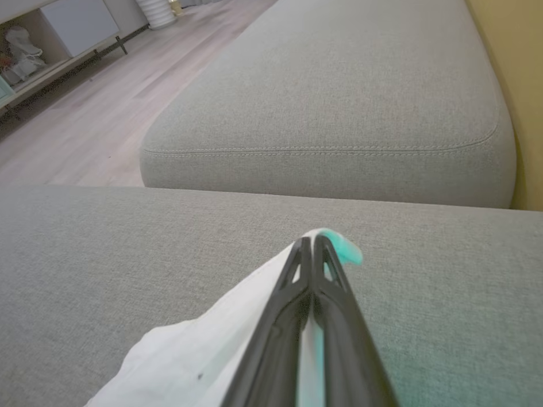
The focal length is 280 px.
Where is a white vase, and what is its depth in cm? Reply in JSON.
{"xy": [164, 20], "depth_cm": 271.7}
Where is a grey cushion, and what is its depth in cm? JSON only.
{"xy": [343, 107], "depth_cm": 36.2}
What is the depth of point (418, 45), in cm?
43.0
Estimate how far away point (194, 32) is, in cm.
232.6
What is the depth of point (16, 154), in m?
1.412
